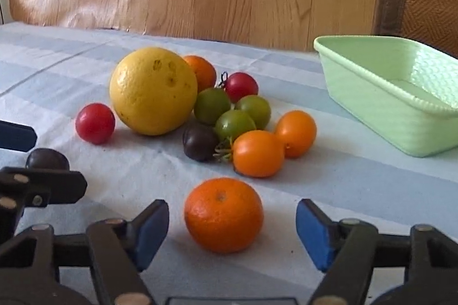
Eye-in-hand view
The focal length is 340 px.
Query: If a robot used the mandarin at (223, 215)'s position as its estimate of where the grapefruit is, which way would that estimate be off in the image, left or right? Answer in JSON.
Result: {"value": "right"}
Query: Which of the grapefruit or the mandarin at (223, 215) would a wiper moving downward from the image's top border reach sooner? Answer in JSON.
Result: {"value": "the grapefruit"}
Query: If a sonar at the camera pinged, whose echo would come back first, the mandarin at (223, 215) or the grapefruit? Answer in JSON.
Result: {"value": "the mandarin"}
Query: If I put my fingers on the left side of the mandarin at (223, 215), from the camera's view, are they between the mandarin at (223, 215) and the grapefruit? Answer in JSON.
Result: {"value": "yes"}
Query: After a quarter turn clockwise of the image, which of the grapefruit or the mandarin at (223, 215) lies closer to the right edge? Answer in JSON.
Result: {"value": "the grapefruit"}
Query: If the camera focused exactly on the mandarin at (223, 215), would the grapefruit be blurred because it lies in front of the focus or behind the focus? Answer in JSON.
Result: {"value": "behind the focus"}
